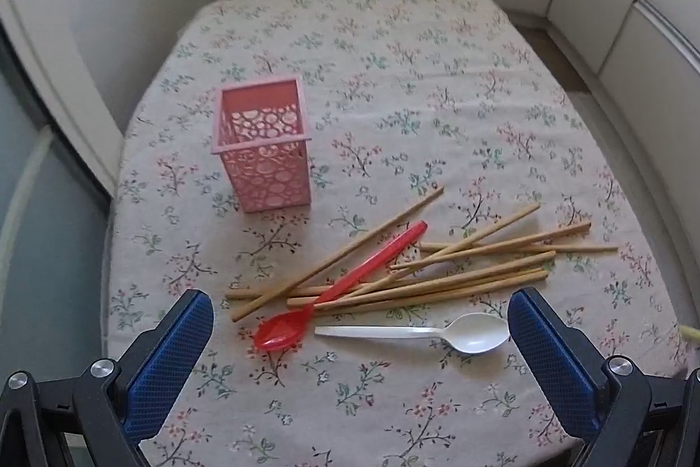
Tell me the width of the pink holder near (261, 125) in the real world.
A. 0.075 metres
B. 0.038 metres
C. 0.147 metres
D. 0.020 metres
A
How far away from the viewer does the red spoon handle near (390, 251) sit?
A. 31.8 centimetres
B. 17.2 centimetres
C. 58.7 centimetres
A
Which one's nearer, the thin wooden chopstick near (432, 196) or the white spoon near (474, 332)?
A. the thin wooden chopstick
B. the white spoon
B
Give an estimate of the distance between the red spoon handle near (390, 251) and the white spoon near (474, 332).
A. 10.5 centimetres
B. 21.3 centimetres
A
